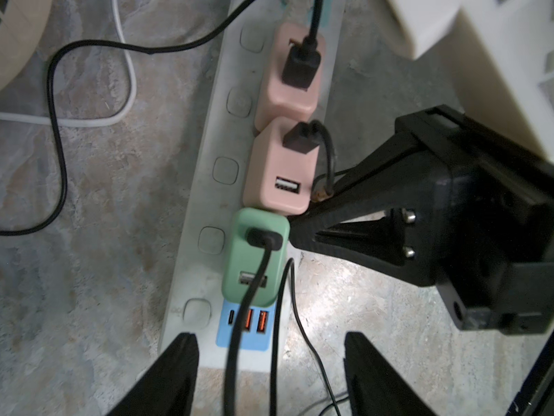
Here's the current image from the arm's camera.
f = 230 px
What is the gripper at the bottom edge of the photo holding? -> Nothing
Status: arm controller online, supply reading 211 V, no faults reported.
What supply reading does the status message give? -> The supply reading is 211 V.
How much distance separates the camera from the spot at pixel (15, 86)? -> 14.5 cm
Which of the two, the spot at pixel (357, 275) or the power strip at (190, 281), is further from the camera? -> The spot at pixel (357, 275)
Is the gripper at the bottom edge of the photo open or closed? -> Open
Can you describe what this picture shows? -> A white power strip with pink and green adapters and black cables lies on a grey stone-like surface, with a black robot gripper reaching in from the right and two dark fingertips at the bottom edge.
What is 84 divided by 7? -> 12
